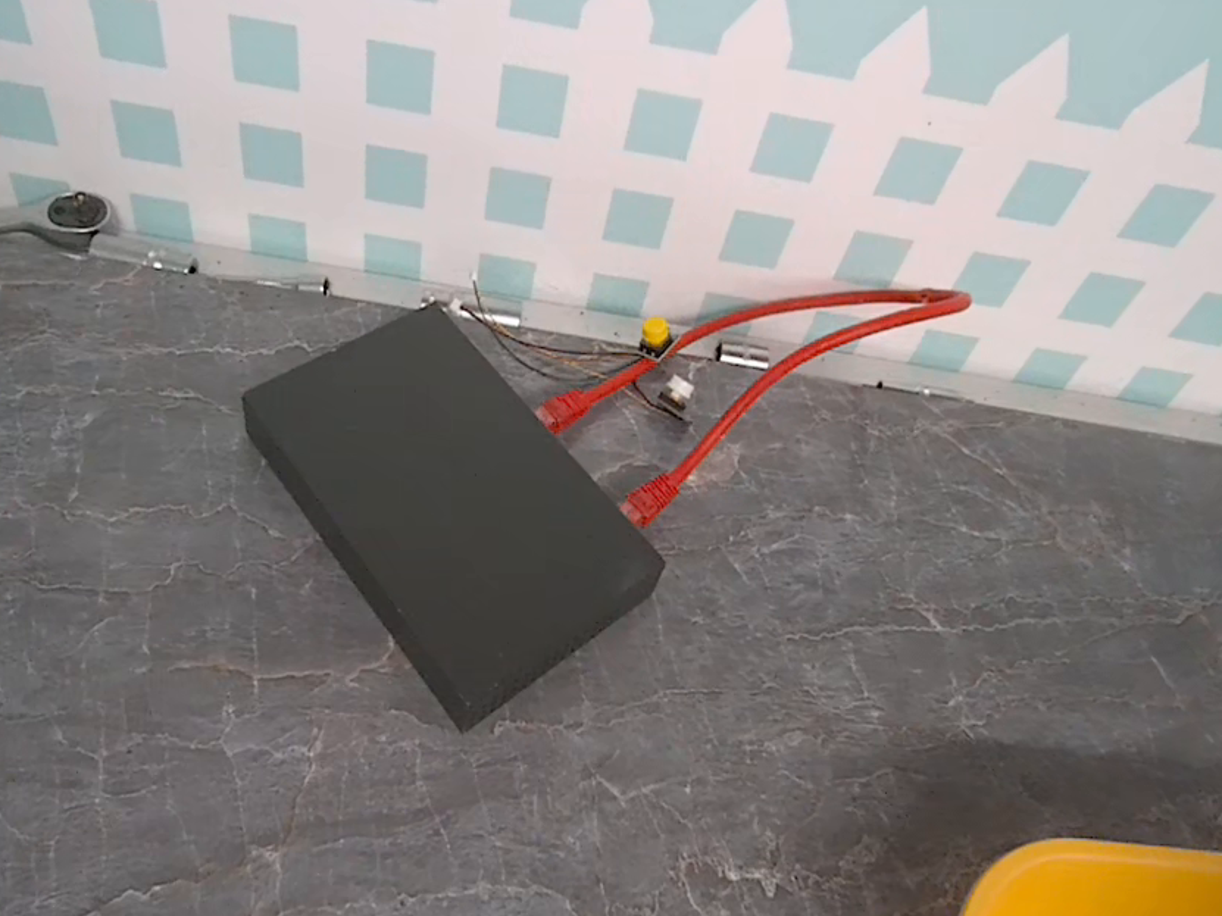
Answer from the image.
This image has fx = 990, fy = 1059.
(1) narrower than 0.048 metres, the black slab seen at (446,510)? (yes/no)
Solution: No
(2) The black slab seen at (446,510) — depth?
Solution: 38.9 centimetres
